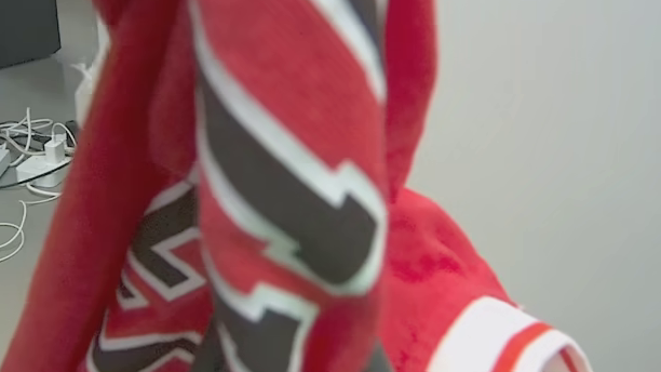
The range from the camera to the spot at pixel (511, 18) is 56.1 centimeters.
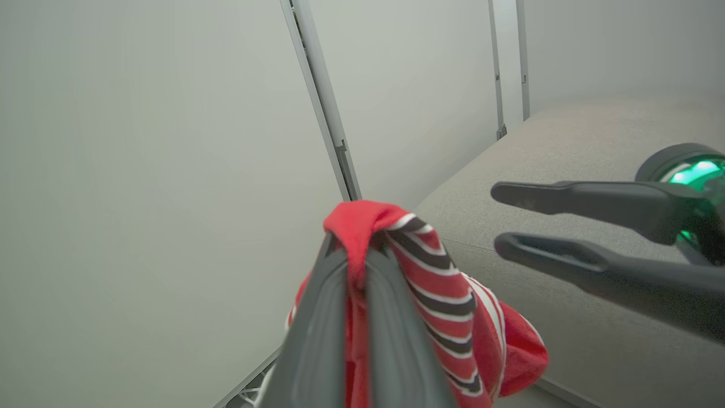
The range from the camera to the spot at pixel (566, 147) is 64.1 centimeters.
